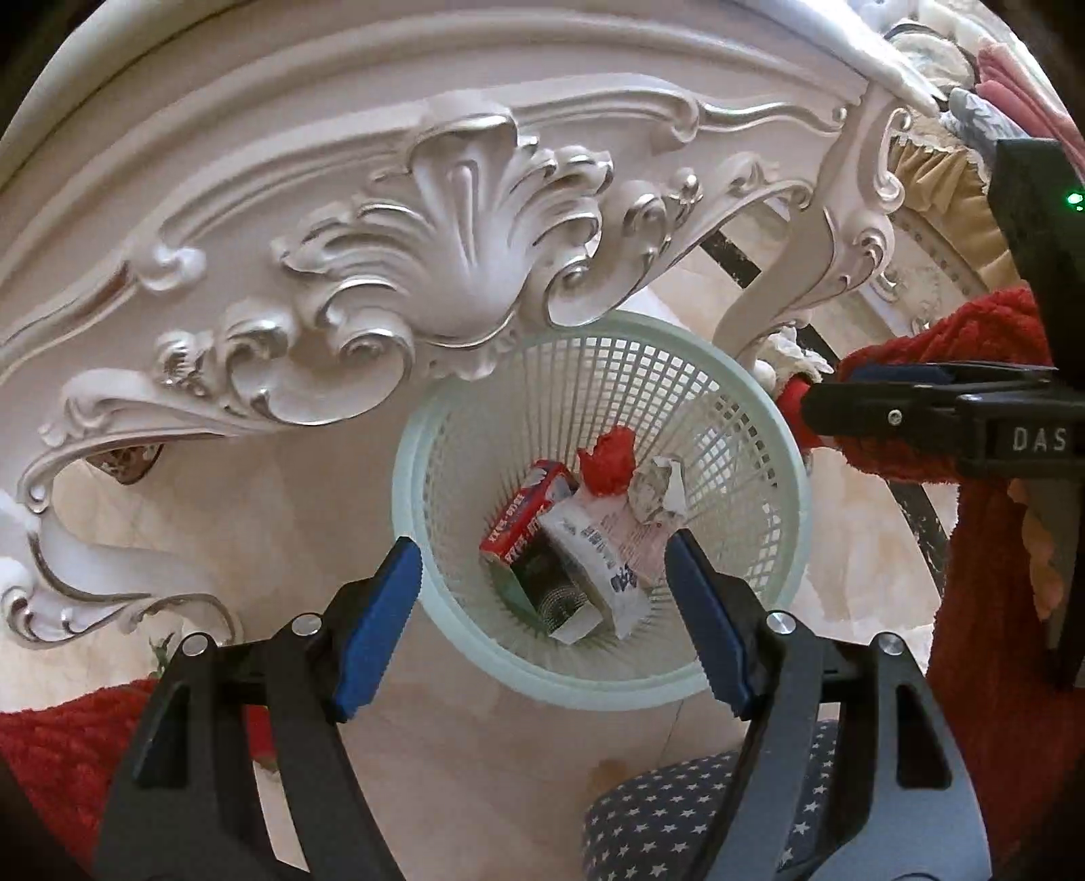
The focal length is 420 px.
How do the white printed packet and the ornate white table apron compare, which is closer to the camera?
The ornate white table apron.

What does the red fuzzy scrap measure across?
49 mm.

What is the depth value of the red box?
362 mm.

